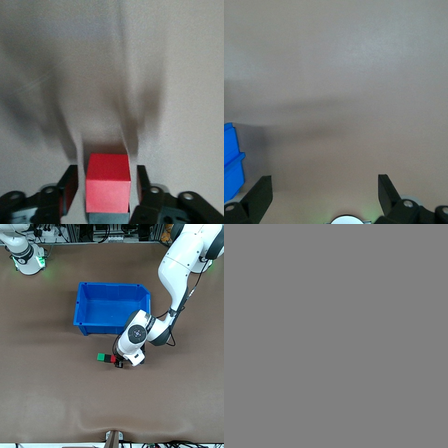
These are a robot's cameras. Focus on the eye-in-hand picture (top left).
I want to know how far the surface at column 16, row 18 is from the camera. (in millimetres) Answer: approximately 125 millimetres
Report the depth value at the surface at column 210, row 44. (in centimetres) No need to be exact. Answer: approximately 13 centimetres
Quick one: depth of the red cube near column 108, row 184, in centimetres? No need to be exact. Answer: approximately 13 centimetres
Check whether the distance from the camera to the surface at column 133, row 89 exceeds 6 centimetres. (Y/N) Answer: Y
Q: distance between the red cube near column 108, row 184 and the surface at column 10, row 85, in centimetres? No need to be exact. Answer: approximately 11 centimetres
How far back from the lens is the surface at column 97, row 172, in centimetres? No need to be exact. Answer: approximately 13 centimetres
